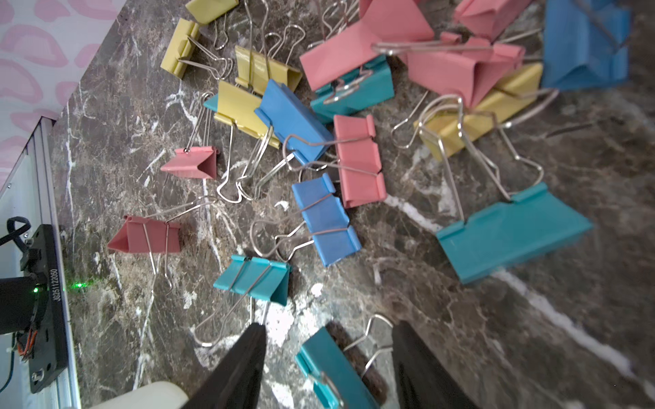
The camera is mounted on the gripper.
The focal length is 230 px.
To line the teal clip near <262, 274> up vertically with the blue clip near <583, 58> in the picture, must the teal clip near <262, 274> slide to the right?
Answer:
yes
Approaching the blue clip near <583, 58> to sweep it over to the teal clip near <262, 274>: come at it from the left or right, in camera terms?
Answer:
right
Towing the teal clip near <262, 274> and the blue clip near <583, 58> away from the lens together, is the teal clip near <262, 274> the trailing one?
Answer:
no
